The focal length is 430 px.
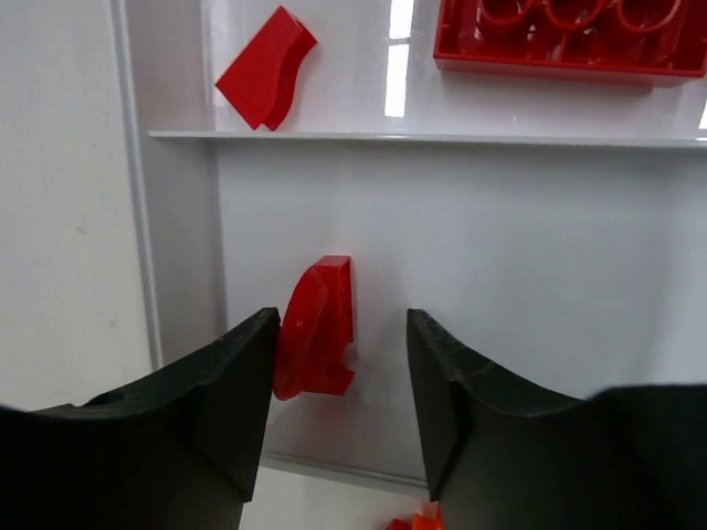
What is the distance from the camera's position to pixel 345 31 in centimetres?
13.7

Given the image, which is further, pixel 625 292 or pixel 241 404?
pixel 625 292

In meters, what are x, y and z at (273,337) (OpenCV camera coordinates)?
(-0.027, 0.021, 0.139)

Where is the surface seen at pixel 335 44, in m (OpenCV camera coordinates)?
(-0.007, -0.073, 0.139)

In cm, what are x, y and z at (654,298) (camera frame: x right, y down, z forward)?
(9.5, 0.9, 13.6)

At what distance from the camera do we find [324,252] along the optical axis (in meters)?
0.16

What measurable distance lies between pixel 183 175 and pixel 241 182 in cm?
2.1

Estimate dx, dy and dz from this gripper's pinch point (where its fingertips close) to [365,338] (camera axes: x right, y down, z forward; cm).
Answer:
(0.9, 0.9, 1.5)

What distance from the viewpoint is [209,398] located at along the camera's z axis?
0.266 feet

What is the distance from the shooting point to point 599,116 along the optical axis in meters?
0.12

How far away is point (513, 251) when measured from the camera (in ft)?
0.47

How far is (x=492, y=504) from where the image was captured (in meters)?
0.06

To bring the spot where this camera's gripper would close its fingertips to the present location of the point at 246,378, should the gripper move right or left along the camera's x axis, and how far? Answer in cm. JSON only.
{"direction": "left", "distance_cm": 2.2}

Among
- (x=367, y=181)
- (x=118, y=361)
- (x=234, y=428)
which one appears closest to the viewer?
(x=234, y=428)

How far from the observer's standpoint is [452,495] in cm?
8.0

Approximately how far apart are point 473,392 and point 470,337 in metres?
0.08

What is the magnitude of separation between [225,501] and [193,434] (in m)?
0.03

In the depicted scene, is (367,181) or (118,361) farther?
(118,361)

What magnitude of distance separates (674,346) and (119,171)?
0.22 metres

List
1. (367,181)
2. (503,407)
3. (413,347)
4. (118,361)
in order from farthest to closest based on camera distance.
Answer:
(118,361)
(367,181)
(413,347)
(503,407)

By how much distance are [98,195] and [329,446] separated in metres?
0.14

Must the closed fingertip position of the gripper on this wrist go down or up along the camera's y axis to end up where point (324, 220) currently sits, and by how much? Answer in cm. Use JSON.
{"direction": "up", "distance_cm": 3.5}

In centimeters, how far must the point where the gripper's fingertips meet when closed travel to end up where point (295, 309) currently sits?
1.9

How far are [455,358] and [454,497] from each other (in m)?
0.03

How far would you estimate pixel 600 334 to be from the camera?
14.3 cm

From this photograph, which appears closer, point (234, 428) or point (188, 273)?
point (234, 428)

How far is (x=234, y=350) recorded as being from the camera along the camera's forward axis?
0.341 feet
